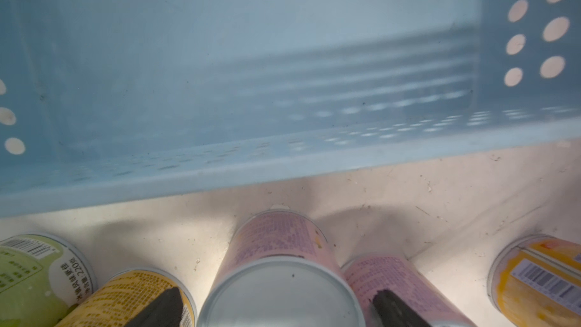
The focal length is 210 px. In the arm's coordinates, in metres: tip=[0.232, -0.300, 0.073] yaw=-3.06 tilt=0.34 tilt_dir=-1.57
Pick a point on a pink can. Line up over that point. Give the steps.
Pink can: pixel (280, 310)
Where the gripper would land: (280, 301)
Offset right in the picture ≈ 0.001 m
Offset up in the picture ≈ -0.002 m
Picture right, in the arm's axes = (cos(yaw), sin(yaw)) = (cos(-3.06), sin(-3.06)) = (-0.997, -0.082)
Picture up, in the arm's axes = (-sin(yaw), cos(yaw)) = (0.082, -0.997)
Move = offset right · picture right + offset up · picture up = 0.001 · (-0.997, -0.082) + (-0.002) · (0.082, -0.997) = (-0.001, 0.002) m
New position = tip + move = (0.232, -0.300) + (-0.001, 0.002) = (0.231, -0.298) m
Length of the move = √((-0.001)² + 0.002²) = 0.002 m
Lined up before moving (within 0.02 m)? 0.002 < 0.02, so yes
